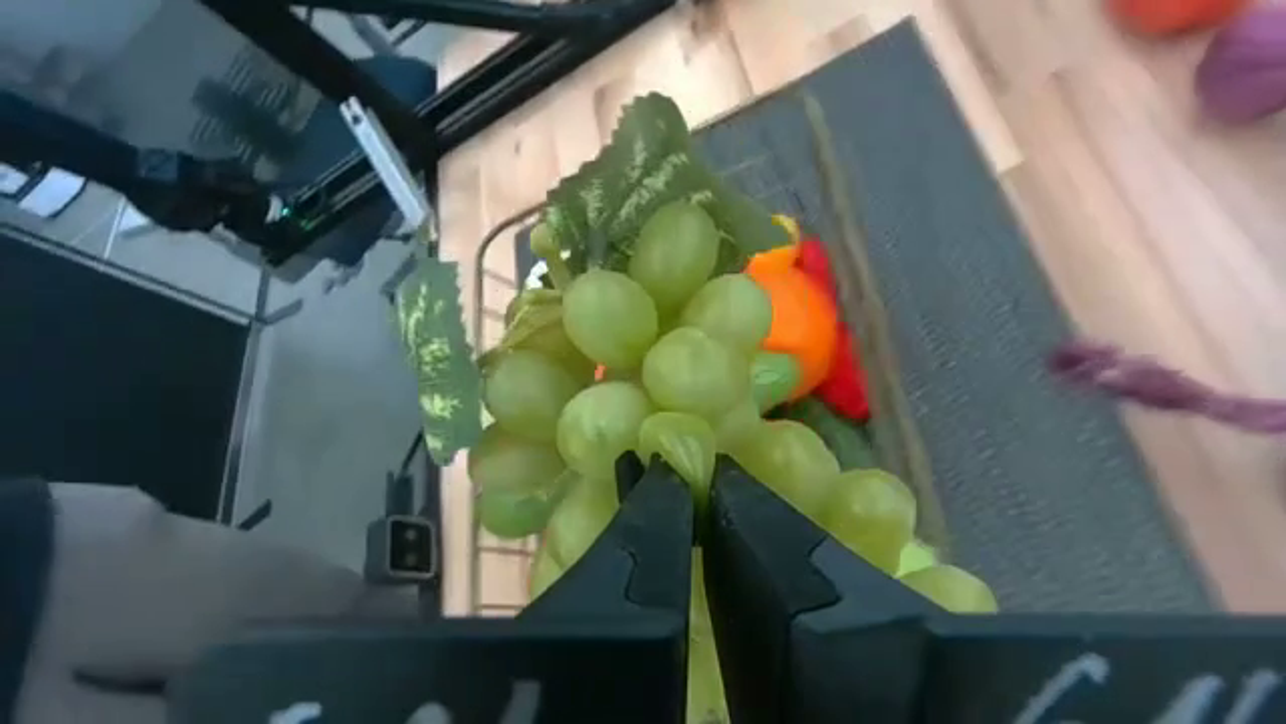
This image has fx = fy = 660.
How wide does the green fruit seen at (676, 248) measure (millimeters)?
That'd be about 20 mm.
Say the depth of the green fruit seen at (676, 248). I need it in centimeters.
It's roughly 13.6 cm from the lens.
